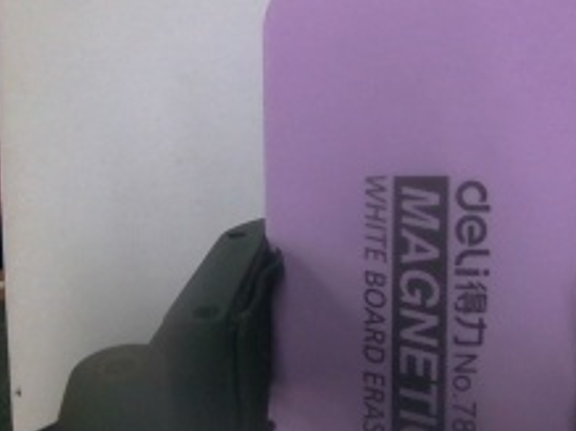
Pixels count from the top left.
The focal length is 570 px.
How much distance separates the camera from the purple rectangular magnetic whiteboard eraser located at (424, 237)?
1. 8.5 cm 2. 1.8 cm 3. 5.0 cm 4. 3.0 cm
Answer: 1. 8.5 cm
Distance of the spot at pixel (72, 51) relative to the purple rectangular magnetic whiteboard eraser located at (424, 237)?
1. 13.8 cm 2. 20.3 cm
Answer: 1. 13.8 cm
Depth of the spot at pixel (72, 51) from the viewer?
1. 10.3 cm 2. 18.1 cm
Answer: 2. 18.1 cm
Report the depth value at the spot at pixel (259, 53).
1. 8.9 cm 2. 16.1 cm
Answer: 2. 16.1 cm
Verify: the spot at pixel (164, 19) has smaller depth from the camera than the spot at pixel (503, 114).
1. No 2. Yes
Answer: 1. No
depth of the spot at pixel (88, 185)
1. 16.7 cm 2. 10.9 cm
Answer: 1. 16.7 cm
How far away does the spot at pixel (456, 316) sit from the point where this was shot?
1. 8.3 cm 2. 5.4 cm
Answer: 1. 8.3 cm
